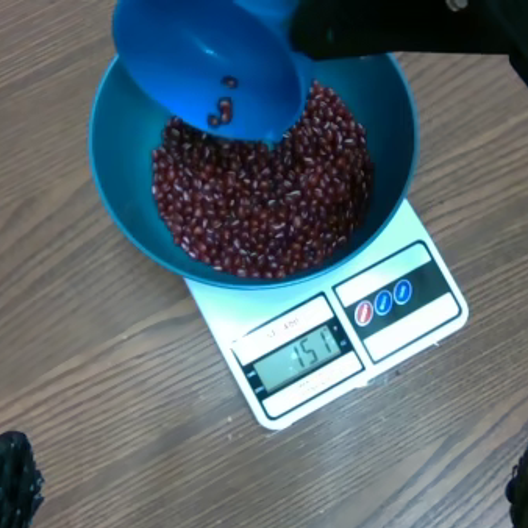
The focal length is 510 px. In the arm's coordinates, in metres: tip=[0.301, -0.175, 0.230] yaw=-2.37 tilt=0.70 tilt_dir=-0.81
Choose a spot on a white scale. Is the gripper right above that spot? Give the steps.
White scale: at (316, 335)
Going straight down, the gripper lands at: (278, 423)
Gap right in the picture ≈ 0.023 m
Gap up in the picture ≈ 0.054 m
Picture right, in the arm's axes = (cos(yaw), sin(yaw)) = (cos(-2.37), sin(-2.37)) = (-0.717, -0.697)
Picture up, in the arm's axes = (-sin(yaw), cos(yaw)) = (0.697, -0.717)
Move = gap right · picture right + gap up · picture up = 0.023 · (-0.717, -0.697) + 0.054 · (0.697, -0.717) = (0.021, -0.055) m
Goal = tip + move = (0.301, -0.175) + (0.021, -0.055) = (0.322, -0.230) m
Distance to move = √(0.021² + (-0.055)²) = 0.059 m
Lined up (within 0.02 m)? 0.059 ≥ 0.02, so no
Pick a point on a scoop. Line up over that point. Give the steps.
Scoop: at (208, 57)
Going straight down, the gripper lands at: (278, 423)
Gap right in the picture ≈ -0.034 m
Gap up in the picture ≈ 0.164 m
Picture right, in the arm's axes = (cos(yaw), sin(yaw)) = (cos(-2.37), sin(-2.37)) = (-0.717, -0.697)
Picture up, in the arm's axes = (-sin(yaw), cos(yaw)) = (0.697, -0.717)
Move = gap right · picture right + gap up · picture up = -0.034 · (-0.717, -0.697) + 0.164 · (0.697, -0.717) = (0.139, -0.094) m
Goal = tip + move = (0.301, -0.175) + (0.139, -0.094) = (0.440, -0.269) m
Distance to move = √(0.139² + (-0.094)²) = 0.168 m
Lined up already (within 0.02 m)? 0.168 ≥ 0.02, so no
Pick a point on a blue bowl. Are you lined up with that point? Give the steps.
Blue bowl: at (367, 80)
Going straight down, the gripper lands at: (278, 423)
Gap right in the picture ≈ 0.050 m
Gap up in the picture ≈ 0.193 m
Picture right, in the arm's axes = (cos(yaw), sin(yaw)) = (cos(-2.37), sin(-2.37)) = (-0.717, -0.697)
Picture up, in the arm's axes = (-sin(yaw), cos(yaw)) = (0.697, -0.717)
Move = gap right · picture right + gap up · picture up = 0.050 · (-0.717, -0.697) + 0.193 · (0.697, -0.717) = (0.099, -0.173) m
Goal = tip + move = (0.301, -0.175) + (0.099, -0.173) = (0.400, -0.348) m
Distance to move = √(0.099² + (-0.173)²) = 0.199 m
Lined up (within 0.02 m)? 0.199 ≥ 0.02, so no
